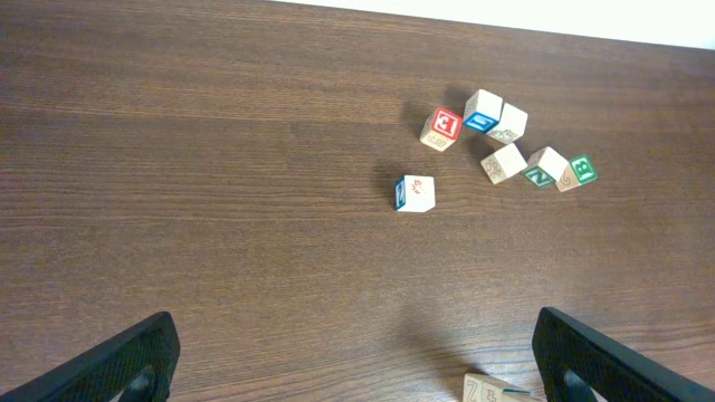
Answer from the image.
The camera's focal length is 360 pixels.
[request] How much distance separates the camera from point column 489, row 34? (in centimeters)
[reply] Roughly 47.5 centimeters.
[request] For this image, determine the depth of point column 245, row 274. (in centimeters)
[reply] 32.8 centimeters, roughly.
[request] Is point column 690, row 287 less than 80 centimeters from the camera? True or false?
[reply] True.
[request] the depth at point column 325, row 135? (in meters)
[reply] Estimated at 0.382 meters.
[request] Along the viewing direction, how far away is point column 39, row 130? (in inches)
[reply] It's roughly 12.5 inches from the lens.
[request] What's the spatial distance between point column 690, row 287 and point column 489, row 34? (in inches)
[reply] Best guess: 16.1 inches.
